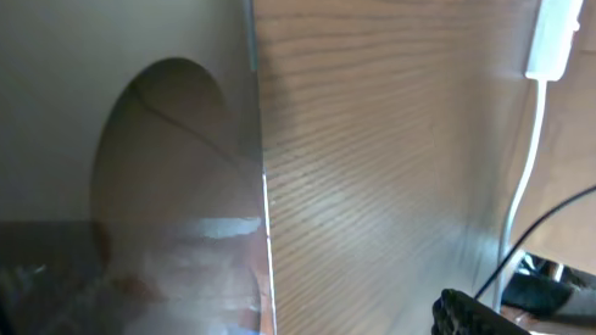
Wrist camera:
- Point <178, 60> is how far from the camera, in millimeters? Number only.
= 91
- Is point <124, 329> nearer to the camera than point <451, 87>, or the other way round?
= point <124, 329>
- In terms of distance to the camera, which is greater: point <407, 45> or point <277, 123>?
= point <407, 45>
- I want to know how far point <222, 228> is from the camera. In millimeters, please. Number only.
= 116
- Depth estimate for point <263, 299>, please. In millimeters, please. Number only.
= 140
